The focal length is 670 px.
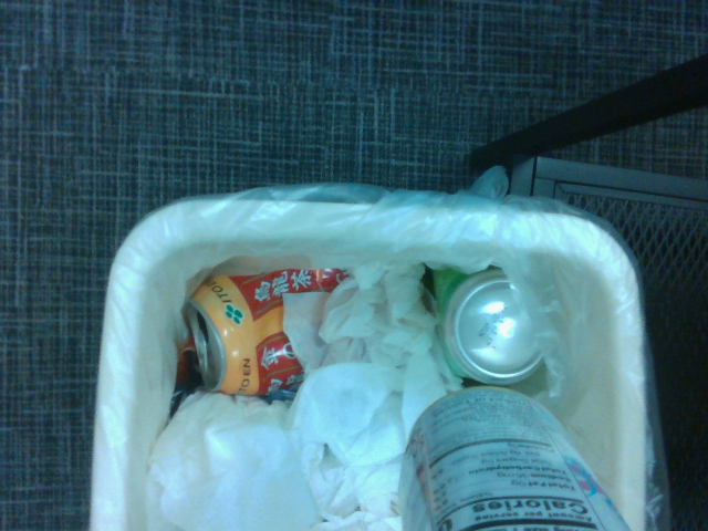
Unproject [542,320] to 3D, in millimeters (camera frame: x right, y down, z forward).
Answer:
(69, 23, 247)

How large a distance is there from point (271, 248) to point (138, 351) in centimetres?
4.9

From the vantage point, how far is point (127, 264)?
0.179m

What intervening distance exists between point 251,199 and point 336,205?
0.083ft

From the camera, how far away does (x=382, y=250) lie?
0.212 meters

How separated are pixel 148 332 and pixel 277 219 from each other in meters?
0.049

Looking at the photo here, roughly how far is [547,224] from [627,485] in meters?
0.091

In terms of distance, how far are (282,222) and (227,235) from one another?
0.016 m

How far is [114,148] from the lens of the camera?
284 mm

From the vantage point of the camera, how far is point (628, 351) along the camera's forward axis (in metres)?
0.225

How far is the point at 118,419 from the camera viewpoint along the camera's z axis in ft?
0.601

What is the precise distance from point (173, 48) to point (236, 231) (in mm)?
132

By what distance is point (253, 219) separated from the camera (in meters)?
0.192

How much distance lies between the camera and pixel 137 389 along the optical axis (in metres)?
0.188

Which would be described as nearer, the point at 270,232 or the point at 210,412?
the point at 270,232

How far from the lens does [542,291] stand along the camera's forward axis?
0.787ft

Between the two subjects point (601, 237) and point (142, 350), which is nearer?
point (142, 350)

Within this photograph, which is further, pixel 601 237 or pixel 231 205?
pixel 601 237

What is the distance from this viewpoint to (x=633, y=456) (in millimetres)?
225

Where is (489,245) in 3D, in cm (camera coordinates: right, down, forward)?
(4.3, -0.4, 21.5)

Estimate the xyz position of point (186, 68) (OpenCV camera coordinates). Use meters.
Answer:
(-0.072, -0.081, 0.287)
